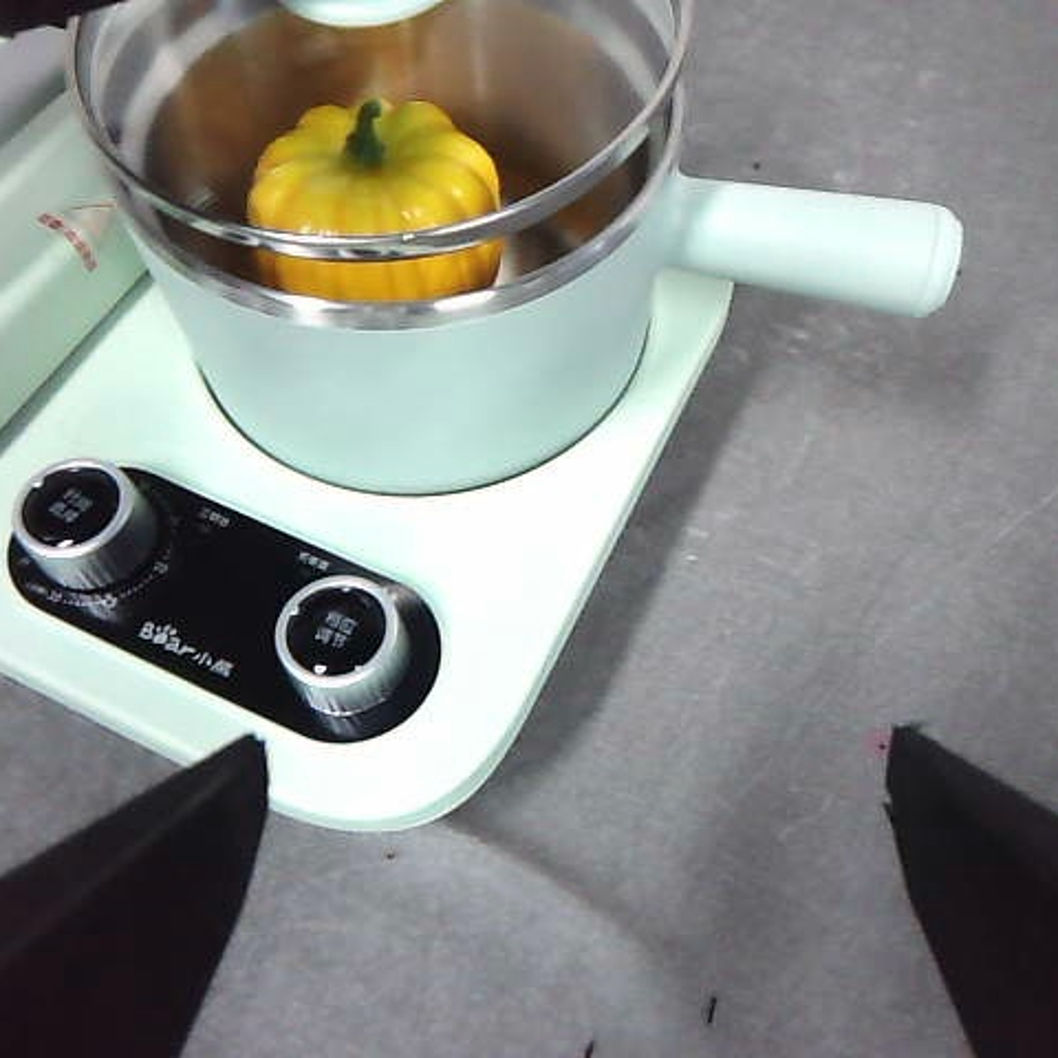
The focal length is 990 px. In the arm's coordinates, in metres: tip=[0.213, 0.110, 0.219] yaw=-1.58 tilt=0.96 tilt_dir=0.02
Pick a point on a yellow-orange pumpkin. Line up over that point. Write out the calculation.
Yellow-orange pumpkin: at (375, 192)
Where the gripper would land: (599, 1009)
Gap right in the image ≈ -0.064 m
Gap up in the image ≈ 0.208 m
Image right, in the arm's axes = (cos(yaw), sin(yaw)) = (cos(-1.58), sin(-1.58)) = (-0.009, -1.000)
Image up, in the arm's axes = (-sin(yaw), cos(yaw)) = (1.000, -0.009)
Move = gap right × image right + gap up × image up = -0.064 × (-0.009, -1.000) + 0.208 × (1.000, -0.009) = (0.209, 0.062) m
Goal = tip + move = (0.213, 0.110) + (0.209, 0.062) = (0.422, 0.172) m
Length of the move = √(0.209² + 0.062²) = 0.218 m
Already lined up (within 0.02 m)? 0.218 ≥ 0.02, so no
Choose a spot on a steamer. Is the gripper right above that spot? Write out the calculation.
Steamer: at (428, 375)
Where the gripper would land: (599, 1009)
Gap right in the image ≈ -0.041 m
Gap up in the image ≈ 0.132 m
Image right, in the arm's axes = (cos(yaw), sin(yaw)) = (cos(-1.58), sin(-1.58)) = (-0.009, -1.000)
Image up, in the arm's axes = (-sin(yaw), cos(yaw)) = (1.000, -0.009)
Move = gap right × image right + gap up × image up = -0.041 × (-0.009, -1.000) + 0.132 × (1.000, -0.009) = (0.132, 0.040) m
Goal = tip + move = (0.213, 0.110) + (0.132, 0.040) = (0.345, 0.150) m
Length of the move = √(0.132² + 0.040²) = 0.138 m
Lined up (within 0.02 m)? 0.138 ≥ 0.02, so no
